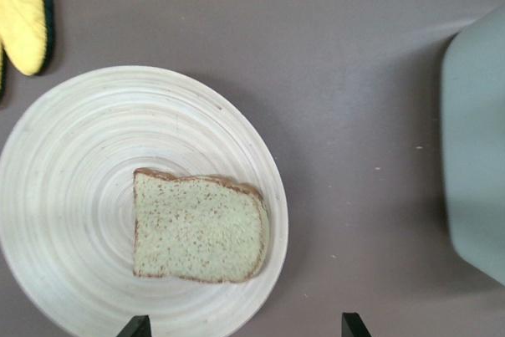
Prompt: Rotate the picture 90 degrees anticlockwise: which edge, bottom or top, is the plate at pixel (112, 121) now closer to?
Response: bottom

Prompt: Which direction, left or right, do you sweep the bread at pixel (203, 226) to get it closer to the gripper, as the camera sees it?
Response: right

Prompt: If arms enter from the left and right edges of the photo and the nearer arm always does the grasp, should the left arm take the plate at pixel (112, 121)?
Response: yes

